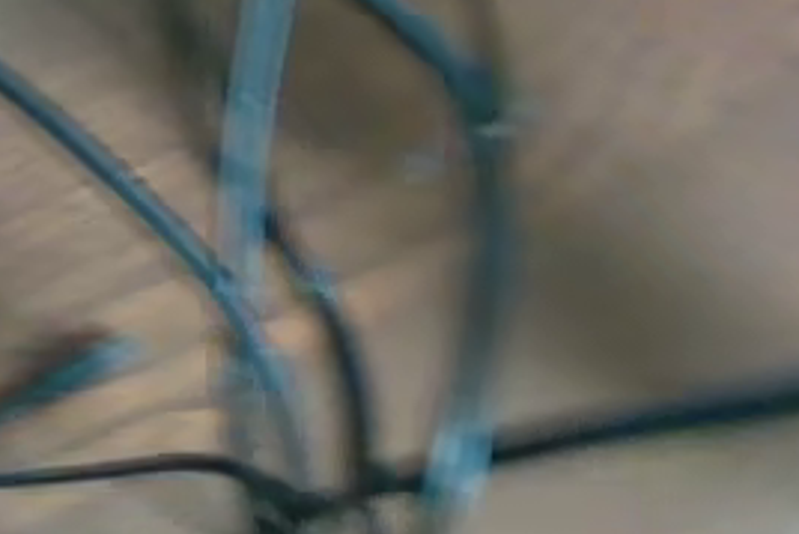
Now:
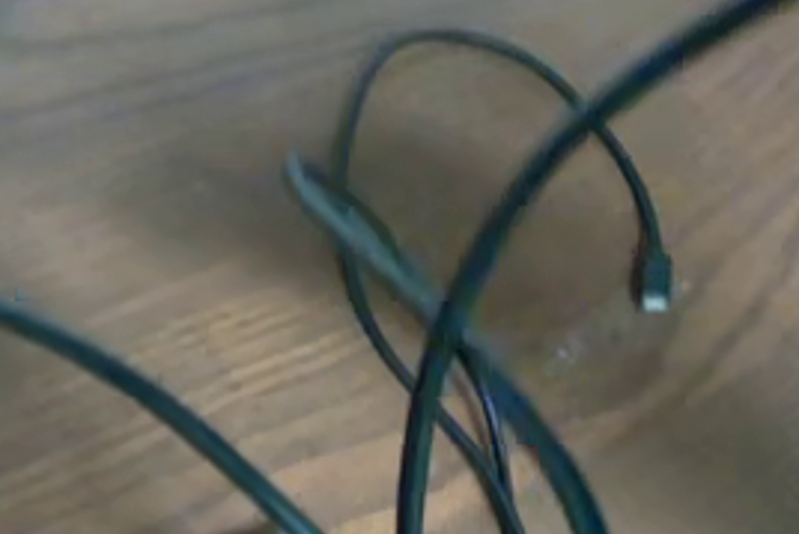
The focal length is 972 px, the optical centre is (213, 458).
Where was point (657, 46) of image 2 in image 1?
out of view
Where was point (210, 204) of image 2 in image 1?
[38, 12]
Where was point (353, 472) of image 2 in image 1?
[201, 299]
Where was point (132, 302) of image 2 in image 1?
out of view
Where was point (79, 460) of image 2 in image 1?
out of view
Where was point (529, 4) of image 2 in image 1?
out of view
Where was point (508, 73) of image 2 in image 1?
out of view
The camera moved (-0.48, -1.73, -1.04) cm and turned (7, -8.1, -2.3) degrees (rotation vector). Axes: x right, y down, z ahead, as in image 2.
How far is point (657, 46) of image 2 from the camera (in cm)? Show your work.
Match in image 1: out of view, so can't triangulate
Depth by eye ~ 45.2 cm
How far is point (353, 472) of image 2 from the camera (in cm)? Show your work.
Match in image 1: (201, 299)
Lens distortion: small
Without the rotation = (201, 299) rotated by (-7, 8.1, 2.3) degrees = (343, 421)
Disparity in y = 421 - 472 = -51 px
Pixels from centre = 421 - 458 = -37 px
Depth = (focal length * move down - pixels from centre * move ahead) / disparity = (972 * (-1.73) - (-37) * (-1.04)) / (-51) = (-1681.56 - 38.48) / (-51) = -1720.04 / (-51) = 33.7 cm
